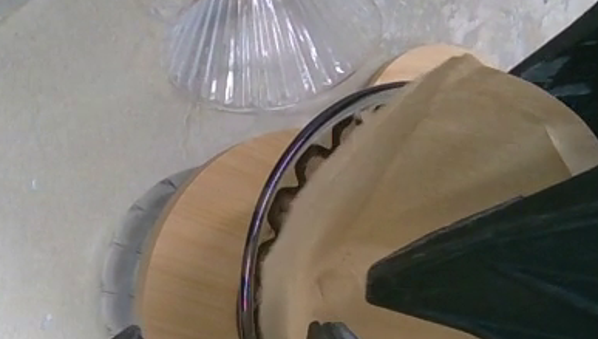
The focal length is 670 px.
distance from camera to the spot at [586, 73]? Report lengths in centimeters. 19.3 centimeters
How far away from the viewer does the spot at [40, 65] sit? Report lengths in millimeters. 286 millimeters
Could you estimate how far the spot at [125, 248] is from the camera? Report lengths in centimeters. 29.5 centimeters
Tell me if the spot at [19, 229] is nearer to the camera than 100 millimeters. no
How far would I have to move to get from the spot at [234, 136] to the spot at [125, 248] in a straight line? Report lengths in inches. 3.0 inches
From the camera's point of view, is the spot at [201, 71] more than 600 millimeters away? no
